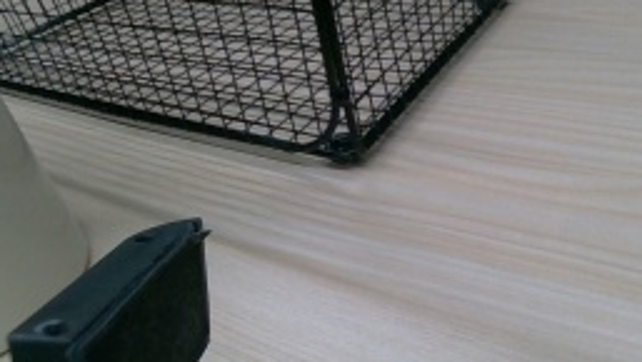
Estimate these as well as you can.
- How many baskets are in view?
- One basket
- Judge whether the spot at pixel [293, 181] lies more than 20 inches away from the camera. True or false?
- False.
- nearer the camera? the basket @ [263, 28] or the spot at pixel [358, 98]
- The spot at pixel [358, 98].
- Between the spot at pixel [368, 41] and the spot at pixel [398, 185], which is at greater depth?
- The spot at pixel [368, 41].
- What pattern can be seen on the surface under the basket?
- It has a streaky wood-grain pattern.
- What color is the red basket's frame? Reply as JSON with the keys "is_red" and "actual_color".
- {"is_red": false, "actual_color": "black"}
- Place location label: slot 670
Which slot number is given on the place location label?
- The place location label gives slot 670.
